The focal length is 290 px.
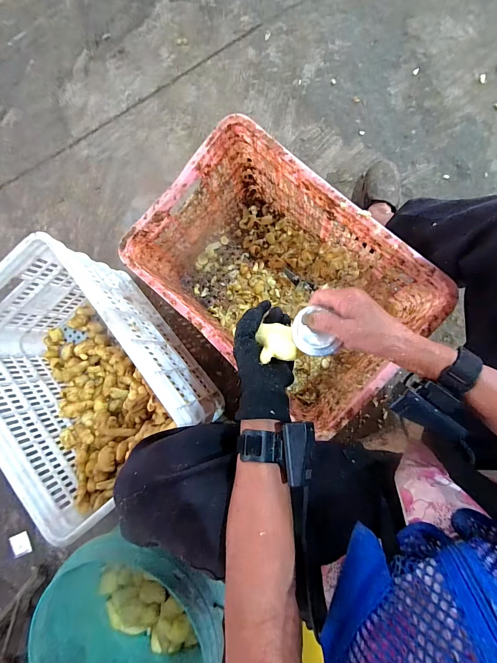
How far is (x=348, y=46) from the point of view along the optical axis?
783mm

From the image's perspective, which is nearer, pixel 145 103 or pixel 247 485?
pixel 247 485

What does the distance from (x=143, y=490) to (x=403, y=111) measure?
3.305ft

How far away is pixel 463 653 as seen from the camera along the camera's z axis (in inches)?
7.13

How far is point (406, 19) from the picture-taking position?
0.772 meters

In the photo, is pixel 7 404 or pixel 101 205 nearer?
pixel 7 404

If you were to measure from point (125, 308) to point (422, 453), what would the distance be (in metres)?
0.639

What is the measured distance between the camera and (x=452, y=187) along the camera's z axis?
72.9 cm

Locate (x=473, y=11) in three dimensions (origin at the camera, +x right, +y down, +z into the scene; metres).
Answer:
(0.575, -0.819, 0.752)

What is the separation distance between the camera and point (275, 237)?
2.484 feet

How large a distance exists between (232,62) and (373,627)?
1.173 meters

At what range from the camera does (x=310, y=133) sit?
0.792 meters

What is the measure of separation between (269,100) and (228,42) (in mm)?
218

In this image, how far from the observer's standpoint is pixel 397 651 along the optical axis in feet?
0.677

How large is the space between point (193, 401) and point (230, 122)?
21.60 inches

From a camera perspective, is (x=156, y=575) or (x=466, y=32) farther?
(x=466, y=32)

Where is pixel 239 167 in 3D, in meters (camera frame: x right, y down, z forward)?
(-0.021, -0.371, 0.666)

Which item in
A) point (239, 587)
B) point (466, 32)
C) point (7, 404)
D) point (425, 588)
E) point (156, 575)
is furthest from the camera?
point (466, 32)

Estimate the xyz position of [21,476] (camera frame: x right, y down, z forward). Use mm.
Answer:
(-446, 286, 578)

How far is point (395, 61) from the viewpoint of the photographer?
0.768 metres

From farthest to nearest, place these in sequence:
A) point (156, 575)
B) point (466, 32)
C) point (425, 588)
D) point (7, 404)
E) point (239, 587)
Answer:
point (466, 32) → point (7, 404) → point (156, 575) → point (239, 587) → point (425, 588)

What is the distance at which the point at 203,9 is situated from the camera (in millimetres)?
858

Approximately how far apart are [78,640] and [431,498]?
0.676 m
